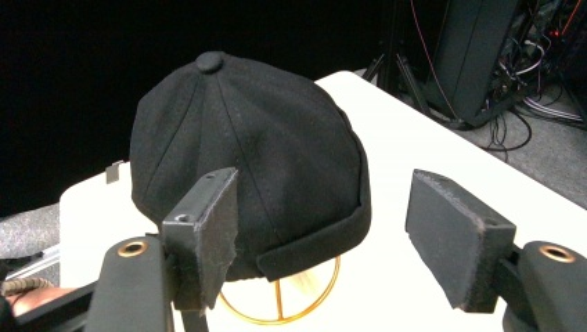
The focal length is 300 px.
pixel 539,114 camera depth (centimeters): 148.0
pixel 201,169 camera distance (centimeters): 18.4
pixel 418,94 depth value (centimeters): 145.2
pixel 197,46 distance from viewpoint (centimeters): 106.9
